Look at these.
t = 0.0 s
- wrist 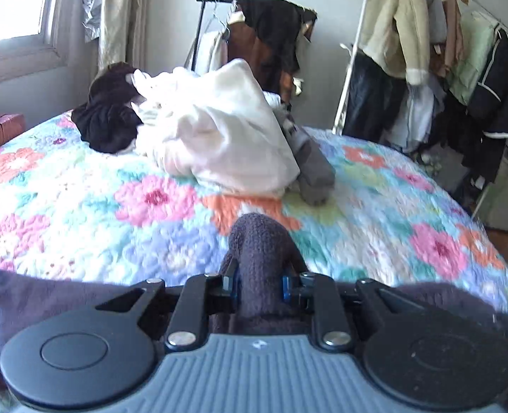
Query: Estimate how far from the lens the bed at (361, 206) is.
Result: 55.0 cm
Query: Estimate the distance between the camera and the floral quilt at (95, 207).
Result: 38.3 cm
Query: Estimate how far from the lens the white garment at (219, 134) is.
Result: 38.0 cm
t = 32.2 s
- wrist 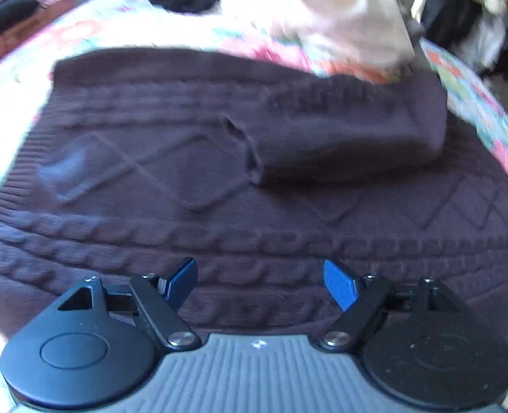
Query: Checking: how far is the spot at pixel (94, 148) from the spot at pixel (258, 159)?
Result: 16.1 cm
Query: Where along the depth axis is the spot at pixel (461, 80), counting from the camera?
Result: 56.6 cm
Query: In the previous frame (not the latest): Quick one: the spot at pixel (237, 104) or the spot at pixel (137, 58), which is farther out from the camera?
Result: The spot at pixel (137, 58)
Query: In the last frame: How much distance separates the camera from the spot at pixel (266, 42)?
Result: 39.6 cm
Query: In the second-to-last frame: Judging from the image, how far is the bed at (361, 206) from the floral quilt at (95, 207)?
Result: 52.6 cm
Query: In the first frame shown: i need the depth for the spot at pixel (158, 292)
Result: 8.7 cm
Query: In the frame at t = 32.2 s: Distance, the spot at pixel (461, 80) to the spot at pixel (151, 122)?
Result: 87.7 cm
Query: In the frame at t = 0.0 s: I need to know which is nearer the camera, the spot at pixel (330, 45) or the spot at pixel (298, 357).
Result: The spot at pixel (298, 357)
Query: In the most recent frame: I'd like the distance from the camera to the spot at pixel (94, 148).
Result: 22.1 cm
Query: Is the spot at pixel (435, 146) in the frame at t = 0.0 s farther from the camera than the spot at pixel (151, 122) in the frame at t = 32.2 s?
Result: Yes
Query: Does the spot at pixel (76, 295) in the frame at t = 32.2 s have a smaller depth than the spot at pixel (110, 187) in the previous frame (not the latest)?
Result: Yes
